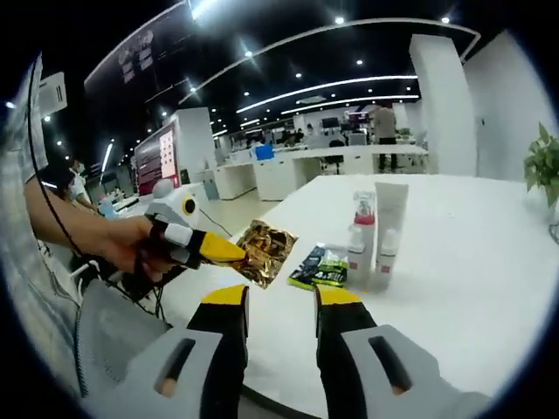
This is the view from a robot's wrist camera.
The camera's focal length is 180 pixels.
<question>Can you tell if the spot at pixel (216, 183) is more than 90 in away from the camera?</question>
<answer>Yep</answer>
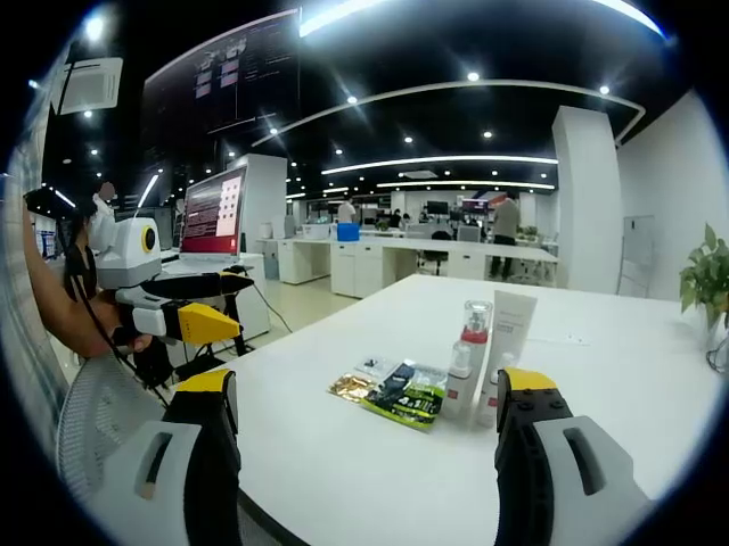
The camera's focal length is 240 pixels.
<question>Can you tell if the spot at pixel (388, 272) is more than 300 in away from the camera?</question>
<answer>Nope</answer>
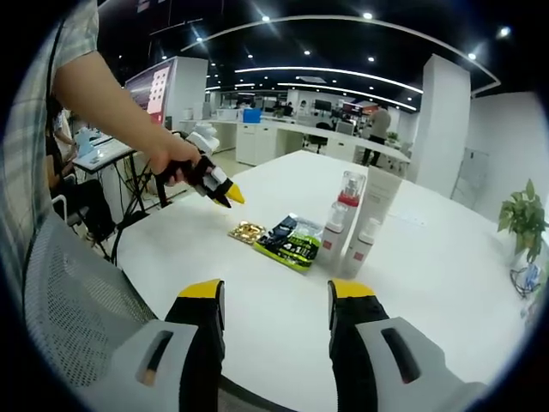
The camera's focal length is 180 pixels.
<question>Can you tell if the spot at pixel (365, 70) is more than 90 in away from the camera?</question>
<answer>Yep</answer>
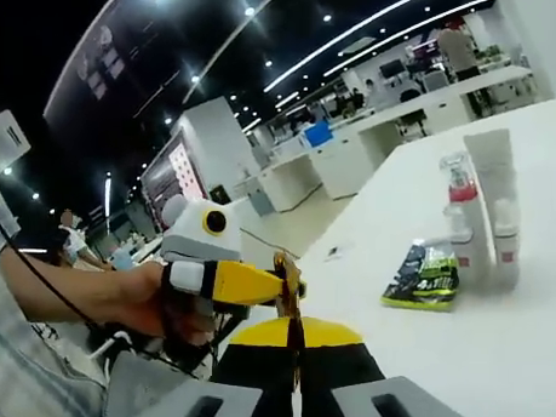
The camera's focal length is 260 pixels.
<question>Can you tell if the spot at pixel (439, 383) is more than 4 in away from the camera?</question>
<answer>Yep</answer>
